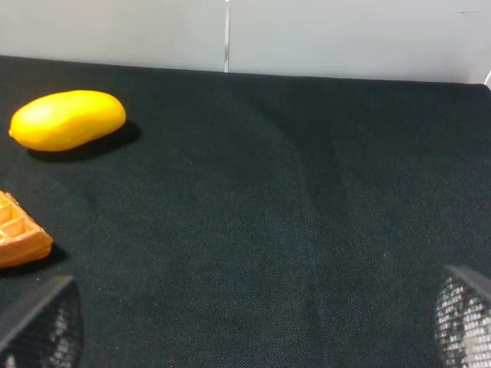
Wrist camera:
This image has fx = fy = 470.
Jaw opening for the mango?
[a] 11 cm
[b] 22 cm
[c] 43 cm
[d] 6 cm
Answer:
d
